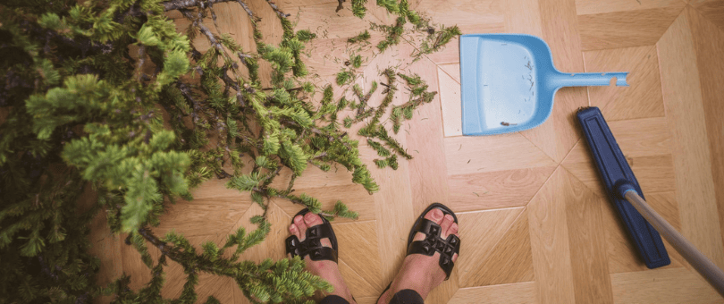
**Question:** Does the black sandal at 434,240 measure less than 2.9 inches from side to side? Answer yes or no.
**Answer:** no

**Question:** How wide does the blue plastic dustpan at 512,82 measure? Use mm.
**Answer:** 191 millimeters

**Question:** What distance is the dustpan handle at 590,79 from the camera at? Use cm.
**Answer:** 74.0 centimeters

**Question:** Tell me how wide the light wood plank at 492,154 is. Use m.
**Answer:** 0.069 meters

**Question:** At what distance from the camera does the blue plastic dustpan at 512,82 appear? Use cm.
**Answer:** 80.2 centimeters

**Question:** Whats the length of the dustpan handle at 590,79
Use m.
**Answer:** 0.132 meters

